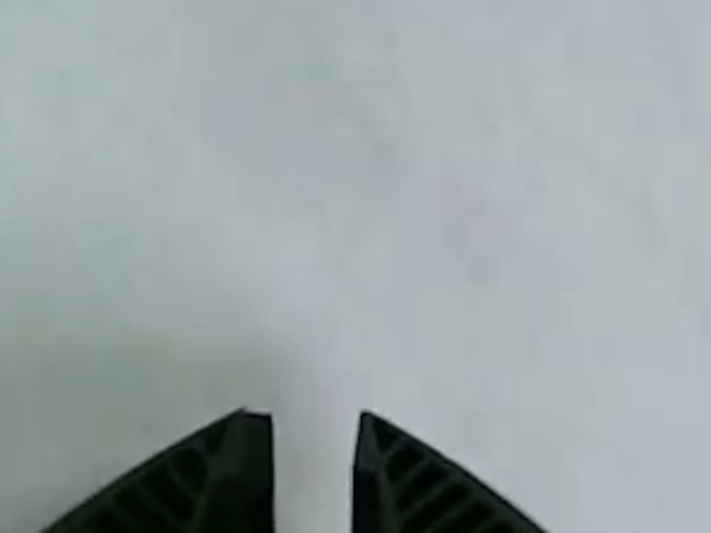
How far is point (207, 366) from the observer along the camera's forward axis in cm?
13.4

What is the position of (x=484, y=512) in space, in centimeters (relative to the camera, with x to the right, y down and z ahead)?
(1.3, 2.5, 10.8)

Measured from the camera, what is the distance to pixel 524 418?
0.134 meters

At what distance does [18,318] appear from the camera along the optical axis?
0.440 feet

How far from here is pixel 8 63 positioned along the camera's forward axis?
0.139m

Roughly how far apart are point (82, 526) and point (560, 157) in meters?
0.074

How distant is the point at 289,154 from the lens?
0.138m

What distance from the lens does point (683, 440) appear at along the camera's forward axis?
0.134 meters

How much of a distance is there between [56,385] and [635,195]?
3.00 inches

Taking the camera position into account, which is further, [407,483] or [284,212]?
[284,212]

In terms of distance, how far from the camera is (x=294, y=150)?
0.453 ft

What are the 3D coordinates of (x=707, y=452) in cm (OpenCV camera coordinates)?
(4.3, 2.3, 13.4)

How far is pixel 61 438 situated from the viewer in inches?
5.20

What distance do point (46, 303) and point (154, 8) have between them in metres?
0.041

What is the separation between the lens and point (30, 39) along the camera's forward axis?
0.459 feet

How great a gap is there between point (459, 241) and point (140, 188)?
41mm

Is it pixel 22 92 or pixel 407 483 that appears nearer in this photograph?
pixel 407 483

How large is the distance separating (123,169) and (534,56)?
55 mm

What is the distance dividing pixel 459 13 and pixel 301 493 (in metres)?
0.064

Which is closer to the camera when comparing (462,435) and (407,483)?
(407,483)

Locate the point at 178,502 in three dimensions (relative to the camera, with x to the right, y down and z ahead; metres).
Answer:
(-0.018, 0.025, 0.112)
